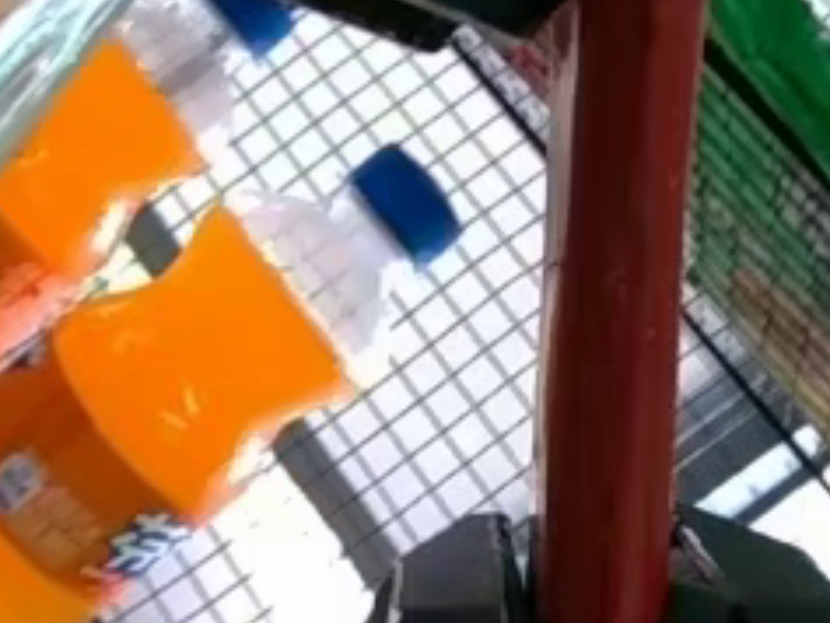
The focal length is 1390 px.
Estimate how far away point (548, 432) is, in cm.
8.0
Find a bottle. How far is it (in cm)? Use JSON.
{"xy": [106, 446], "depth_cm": 32.1}
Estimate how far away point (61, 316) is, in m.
0.345
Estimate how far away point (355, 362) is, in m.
0.339
